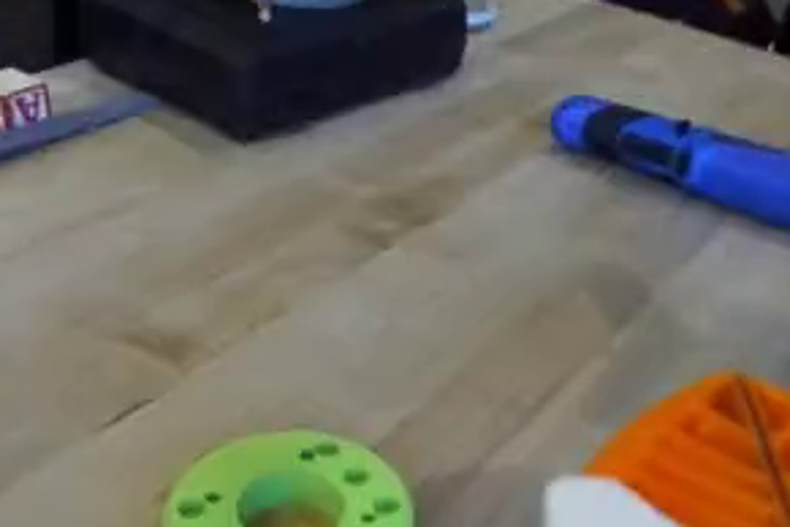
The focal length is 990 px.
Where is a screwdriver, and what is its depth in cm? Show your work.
Pixel: (709, 164)
Opposite edges: (693, 195), (716, 132)
Span in the image = sqrt((716 - 693)^2 + (195 - 132)^2) = 67 px
Actual span ≈ 4.2 cm
Depth = focal length * actual span / span in the image = 990 * 4.2 / 67 = 62.1 cm
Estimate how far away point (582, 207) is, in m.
0.627
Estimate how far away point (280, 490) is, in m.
0.376
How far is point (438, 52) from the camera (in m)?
0.743
